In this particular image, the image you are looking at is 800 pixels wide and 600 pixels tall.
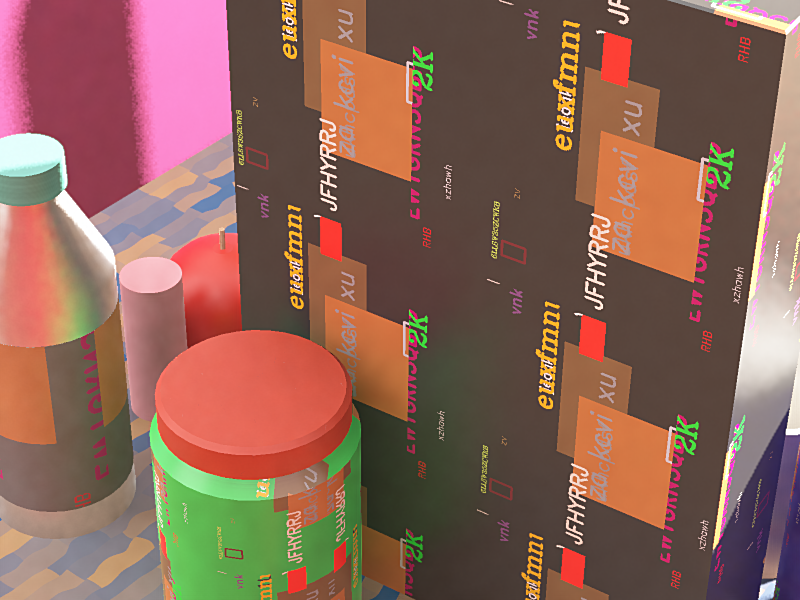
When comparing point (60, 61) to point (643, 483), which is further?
point (60, 61)

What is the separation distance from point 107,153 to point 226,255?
0.68m

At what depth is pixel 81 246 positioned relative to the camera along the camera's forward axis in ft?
2.41

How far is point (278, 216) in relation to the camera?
0.70 metres

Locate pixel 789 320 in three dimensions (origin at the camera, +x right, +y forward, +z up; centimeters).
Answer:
(13.0, 65.1, -0.7)

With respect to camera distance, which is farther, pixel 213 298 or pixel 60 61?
pixel 60 61

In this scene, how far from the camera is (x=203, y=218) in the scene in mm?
986

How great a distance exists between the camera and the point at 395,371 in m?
0.71

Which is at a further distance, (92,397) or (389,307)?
(92,397)

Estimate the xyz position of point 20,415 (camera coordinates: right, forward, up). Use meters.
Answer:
(-0.148, 0.759, -0.045)

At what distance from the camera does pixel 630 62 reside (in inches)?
22.89

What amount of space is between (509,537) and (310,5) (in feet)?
0.70

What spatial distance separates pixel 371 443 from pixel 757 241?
0.20 metres

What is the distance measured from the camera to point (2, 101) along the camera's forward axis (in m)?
1.40

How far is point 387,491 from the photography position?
745mm

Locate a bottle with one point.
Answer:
[58,355]

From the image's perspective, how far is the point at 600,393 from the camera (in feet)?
2.15

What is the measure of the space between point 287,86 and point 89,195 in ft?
2.88
